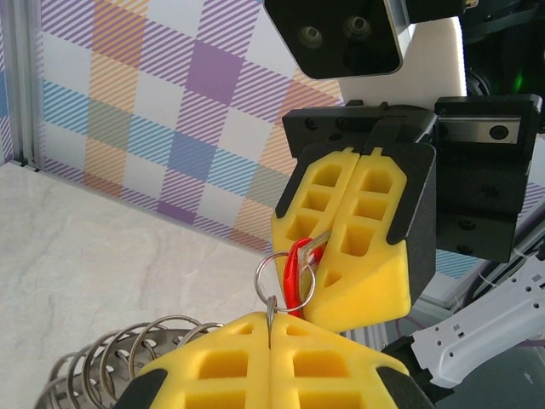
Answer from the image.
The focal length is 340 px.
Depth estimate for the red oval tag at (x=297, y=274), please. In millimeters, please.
102
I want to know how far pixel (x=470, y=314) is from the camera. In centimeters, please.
40.8
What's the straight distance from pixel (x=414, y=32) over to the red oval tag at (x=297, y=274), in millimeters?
100
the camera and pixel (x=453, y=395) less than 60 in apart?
Yep
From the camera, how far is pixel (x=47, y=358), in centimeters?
41.8
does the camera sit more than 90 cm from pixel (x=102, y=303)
Nope
